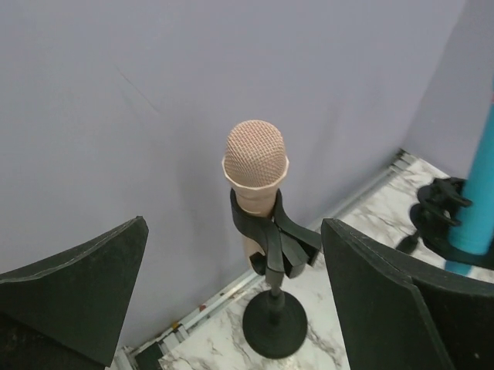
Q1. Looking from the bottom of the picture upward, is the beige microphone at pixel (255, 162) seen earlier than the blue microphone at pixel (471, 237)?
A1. no

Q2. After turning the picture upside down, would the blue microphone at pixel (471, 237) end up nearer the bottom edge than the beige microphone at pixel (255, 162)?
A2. no

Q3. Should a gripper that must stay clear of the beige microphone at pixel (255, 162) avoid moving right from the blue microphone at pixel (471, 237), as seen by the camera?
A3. no

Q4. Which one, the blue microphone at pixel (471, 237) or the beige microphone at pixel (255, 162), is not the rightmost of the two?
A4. the beige microphone

